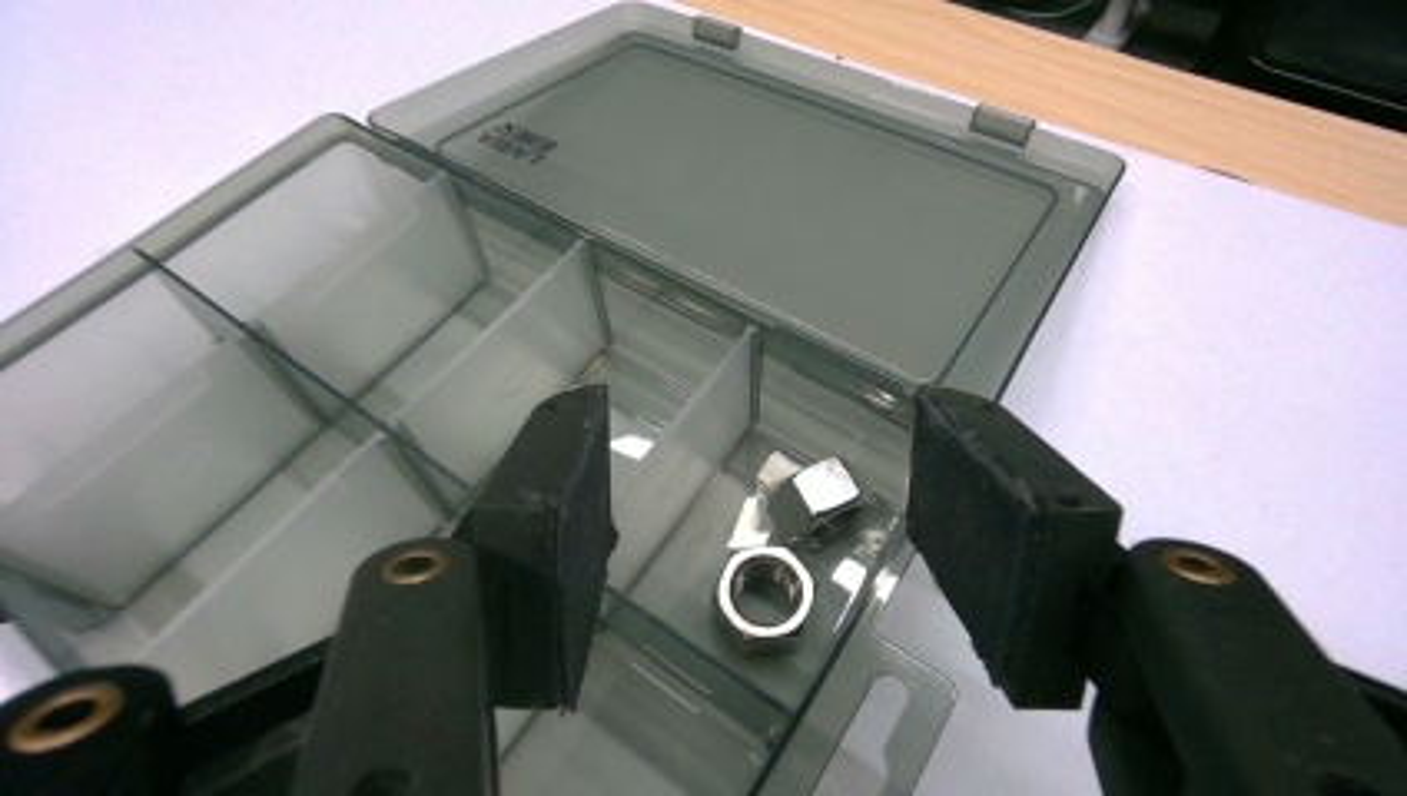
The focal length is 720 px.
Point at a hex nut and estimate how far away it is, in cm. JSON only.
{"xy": [758, 565], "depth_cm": 15.9}
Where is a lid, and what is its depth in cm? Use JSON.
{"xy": [877, 210], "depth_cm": 22.9}
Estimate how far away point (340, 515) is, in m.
0.145
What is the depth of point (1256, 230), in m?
0.223
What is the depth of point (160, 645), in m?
0.123
